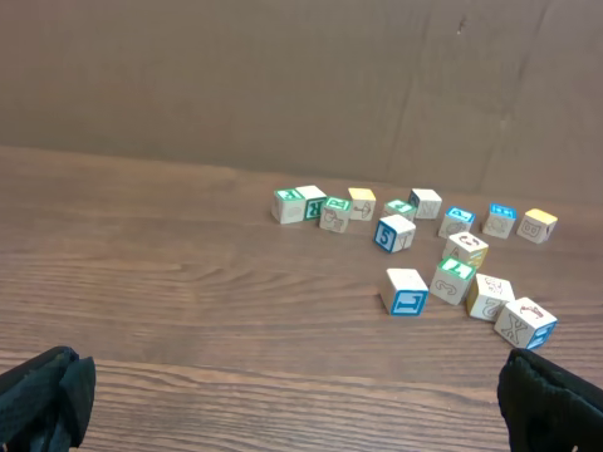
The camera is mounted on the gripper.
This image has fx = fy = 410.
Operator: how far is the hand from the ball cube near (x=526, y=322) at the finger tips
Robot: approximately 0.317 m
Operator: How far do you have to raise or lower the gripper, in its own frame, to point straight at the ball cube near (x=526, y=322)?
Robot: 0.145 m down
